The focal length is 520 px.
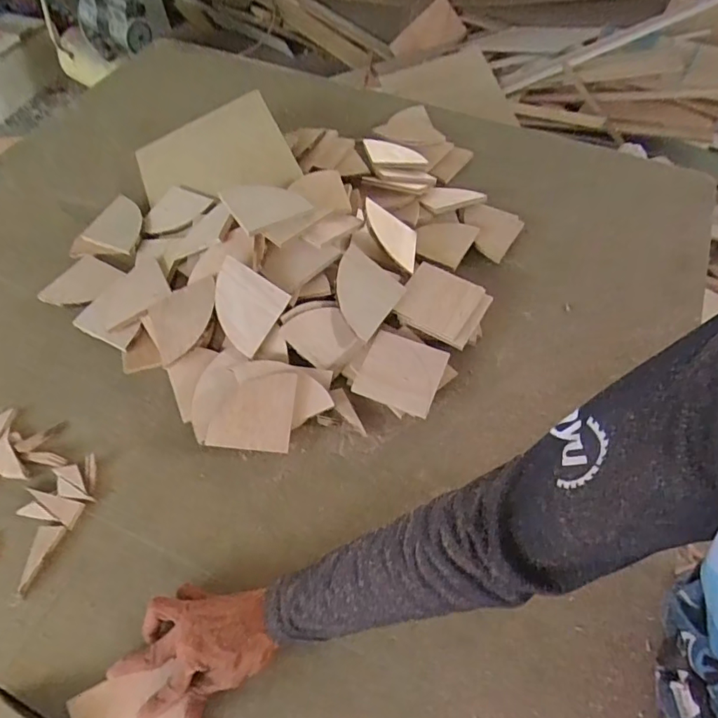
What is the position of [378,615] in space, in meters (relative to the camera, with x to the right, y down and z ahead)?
(0.017, 0.220, 0.450)

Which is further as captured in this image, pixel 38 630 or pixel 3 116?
pixel 3 116

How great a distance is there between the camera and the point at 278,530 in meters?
0.596

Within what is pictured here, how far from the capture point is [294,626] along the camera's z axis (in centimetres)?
47.4

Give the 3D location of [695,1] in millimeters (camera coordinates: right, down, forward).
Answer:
(799, -849, 1244)

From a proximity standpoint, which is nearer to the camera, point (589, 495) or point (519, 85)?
point (589, 495)

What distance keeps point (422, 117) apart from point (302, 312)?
1.619ft

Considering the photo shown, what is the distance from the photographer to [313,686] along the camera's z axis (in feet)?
1.699

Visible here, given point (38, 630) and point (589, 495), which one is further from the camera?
point (38, 630)

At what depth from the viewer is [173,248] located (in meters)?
0.787

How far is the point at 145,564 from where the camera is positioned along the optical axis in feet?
1.895

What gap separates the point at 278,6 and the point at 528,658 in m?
2.567

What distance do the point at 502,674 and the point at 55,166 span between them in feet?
3.408

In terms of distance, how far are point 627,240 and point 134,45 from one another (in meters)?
2.182

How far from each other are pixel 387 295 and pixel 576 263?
0.310m

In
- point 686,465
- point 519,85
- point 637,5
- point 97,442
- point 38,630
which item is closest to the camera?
point 686,465

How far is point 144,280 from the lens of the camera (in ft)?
2.519

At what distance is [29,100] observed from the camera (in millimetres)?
2326

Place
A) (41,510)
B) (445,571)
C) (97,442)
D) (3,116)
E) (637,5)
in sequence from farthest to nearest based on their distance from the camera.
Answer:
1. (3,116)
2. (637,5)
3. (97,442)
4. (41,510)
5. (445,571)

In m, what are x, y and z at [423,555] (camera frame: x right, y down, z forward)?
(0.050, 0.154, 0.411)

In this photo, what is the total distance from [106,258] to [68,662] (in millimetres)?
551

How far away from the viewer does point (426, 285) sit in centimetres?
73.0

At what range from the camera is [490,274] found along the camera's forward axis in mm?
795
